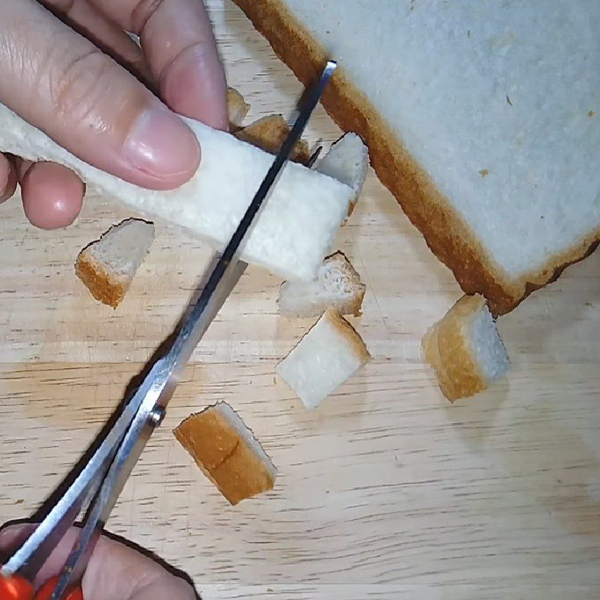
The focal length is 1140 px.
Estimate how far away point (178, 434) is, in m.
0.265
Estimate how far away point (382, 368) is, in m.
0.275
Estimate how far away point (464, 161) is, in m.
0.282
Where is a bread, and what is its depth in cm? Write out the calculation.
Position in the image: (466, 349)
Opposite edges: (463, 397), (468, 295)
Size in the image = √((468 − 463)² + (397 − 295)²) = 102 px
Real size ≈ 2.4 cm
Distance = focal length × real size ÷ size in the image = 1140 × 2.4 ÷ 102 = 26.8 cm
